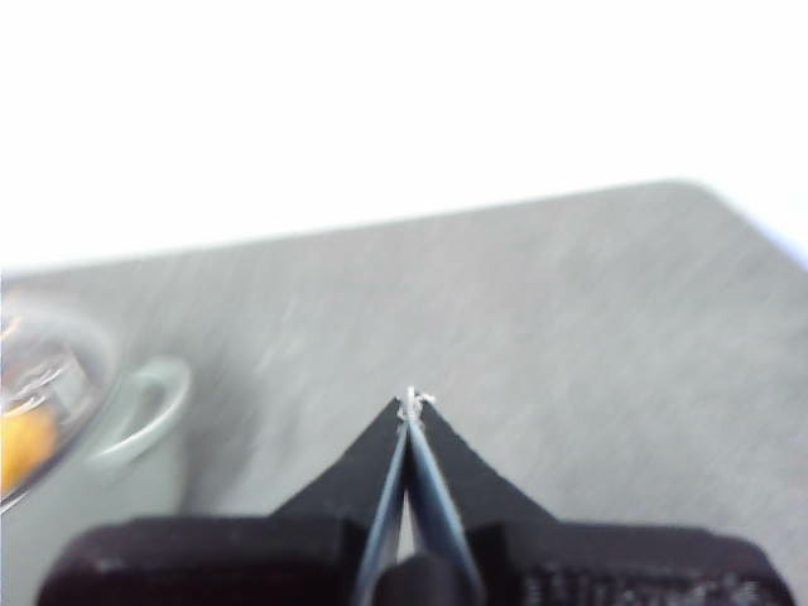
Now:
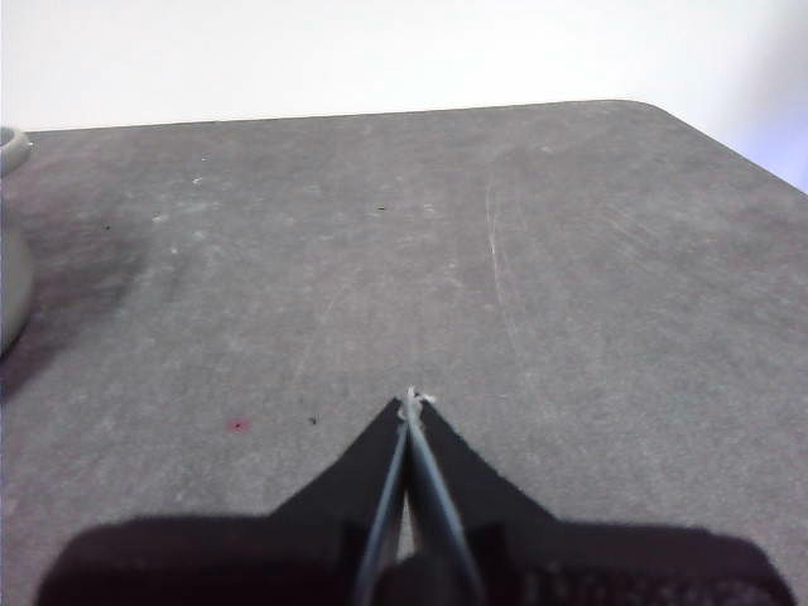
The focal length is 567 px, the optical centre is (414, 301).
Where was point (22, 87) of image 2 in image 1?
[131, 199]
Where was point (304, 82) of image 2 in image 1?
[379, 185]
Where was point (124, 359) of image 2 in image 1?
hidden
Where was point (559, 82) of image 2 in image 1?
[620, 173]
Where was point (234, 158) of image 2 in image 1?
[320, 270]
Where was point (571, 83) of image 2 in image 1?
[631, 173]
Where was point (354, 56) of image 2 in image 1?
[424, 161]
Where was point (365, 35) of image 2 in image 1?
[435, 144]
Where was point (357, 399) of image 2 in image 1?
hidden
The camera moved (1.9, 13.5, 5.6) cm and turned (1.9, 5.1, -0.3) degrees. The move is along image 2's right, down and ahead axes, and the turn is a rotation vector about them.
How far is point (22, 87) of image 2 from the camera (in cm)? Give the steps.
In image 1: (131, 199)
Lens distortion: small
With the camera's turn undone = (131, 199) rotated by (-1.9, -5.1, 0.3) degrees = (67, 212)
Shift in y = 212 - 87 = 125 px
Pixels from centre = 212 - 301 = -89 px
Depth = (focal length * move down - pixels from centre * move ahead) / shift = (567 * 13.5 - (-89) * 5.6) / 125 = (7654.5 - (-498.4)) / 125 = 8152.9 / 125 = 65.2 cm
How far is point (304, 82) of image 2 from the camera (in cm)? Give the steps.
In image 1: (379, 185)
Lens distortion: small
With the camera's turn undone = (379, 185) rotated by (-1.9, -5.1, 0.3) degrees = (329, 203)
Shift in y = 203 - 82 = 121 px
Pixels from centre = 203 - 301 = -98 px
Depth = (focal length * move down - pixels from centre * move ahead) / shift = (567 * 13.5 - (-98) * 5.6) / 121 = (7654.5 - (-548.8)) / 121 = 8203.3 / 121 = 67.8 cm
